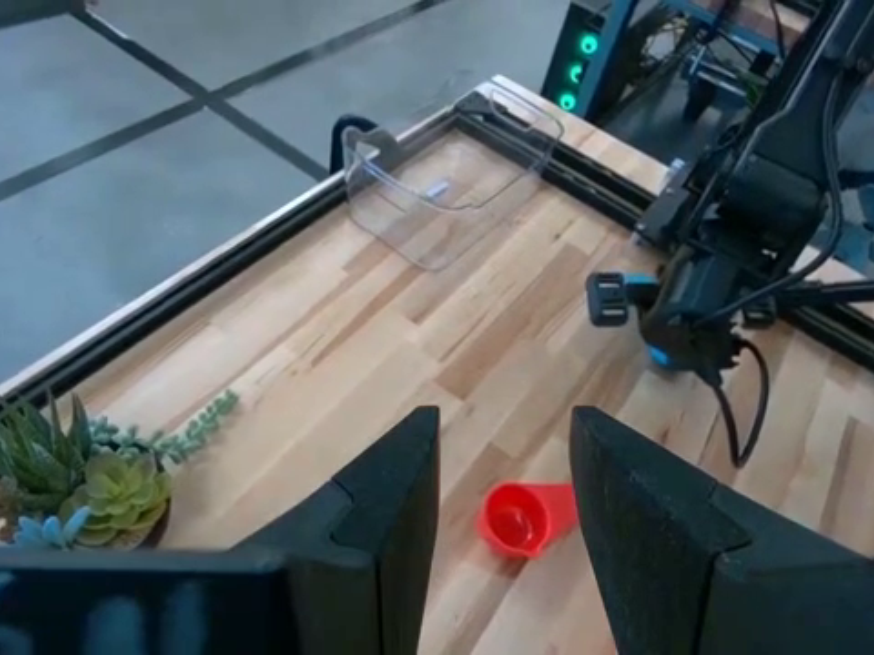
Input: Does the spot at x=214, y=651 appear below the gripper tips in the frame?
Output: yes
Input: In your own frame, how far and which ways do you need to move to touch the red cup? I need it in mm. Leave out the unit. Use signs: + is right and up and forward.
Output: [46, -274, 331]
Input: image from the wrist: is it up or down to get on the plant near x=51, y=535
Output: down
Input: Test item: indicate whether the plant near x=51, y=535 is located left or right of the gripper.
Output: left
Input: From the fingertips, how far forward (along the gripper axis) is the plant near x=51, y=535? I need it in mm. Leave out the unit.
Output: 195
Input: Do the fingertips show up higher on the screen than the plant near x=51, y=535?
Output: yes
